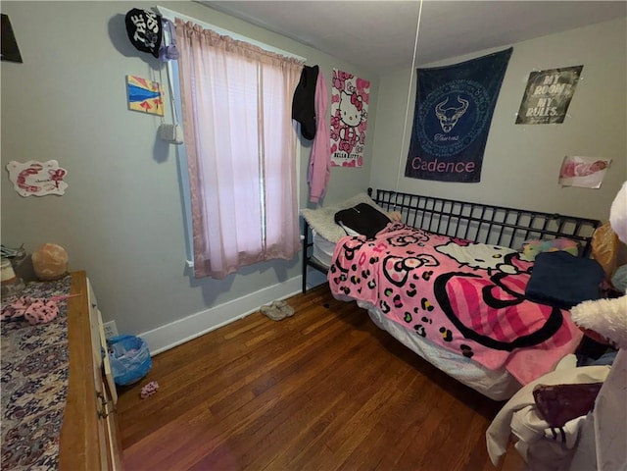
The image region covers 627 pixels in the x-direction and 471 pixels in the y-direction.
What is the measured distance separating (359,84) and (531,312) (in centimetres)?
245

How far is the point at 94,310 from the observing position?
46.4 inches

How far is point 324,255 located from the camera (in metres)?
2.31

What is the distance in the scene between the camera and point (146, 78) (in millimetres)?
1388

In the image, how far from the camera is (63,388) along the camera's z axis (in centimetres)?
63

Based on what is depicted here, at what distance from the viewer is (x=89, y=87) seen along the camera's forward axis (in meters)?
1.25

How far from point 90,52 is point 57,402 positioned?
1.56 metres

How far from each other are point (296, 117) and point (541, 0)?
5.34ft

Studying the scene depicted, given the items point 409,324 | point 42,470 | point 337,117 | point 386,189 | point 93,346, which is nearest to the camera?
point 42,470

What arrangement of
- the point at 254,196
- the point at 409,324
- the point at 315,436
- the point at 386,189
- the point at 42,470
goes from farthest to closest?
the point at 386,189, the point at 254,196, the point at 409,324, the point at 315,436, the point at 42,470

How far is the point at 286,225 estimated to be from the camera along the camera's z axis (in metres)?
2.17

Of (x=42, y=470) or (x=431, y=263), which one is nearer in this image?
(x=42, y=470)

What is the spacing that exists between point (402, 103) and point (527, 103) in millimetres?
1092

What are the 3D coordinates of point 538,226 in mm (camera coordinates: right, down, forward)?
(1840, -76, 1962)

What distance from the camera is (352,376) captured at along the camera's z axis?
1629mm

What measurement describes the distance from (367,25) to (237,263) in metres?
1.99

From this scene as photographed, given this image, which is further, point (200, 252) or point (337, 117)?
point (337, 117)

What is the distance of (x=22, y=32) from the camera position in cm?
107

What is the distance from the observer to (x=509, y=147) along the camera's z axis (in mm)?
2002

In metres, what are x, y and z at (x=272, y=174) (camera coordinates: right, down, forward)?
(-0.34, -0.51, 2.01)

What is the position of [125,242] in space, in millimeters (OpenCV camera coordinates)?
(-1182, 46, 1511)

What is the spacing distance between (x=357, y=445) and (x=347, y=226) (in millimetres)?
1518

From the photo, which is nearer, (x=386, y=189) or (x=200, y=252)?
(x=200, y=252)
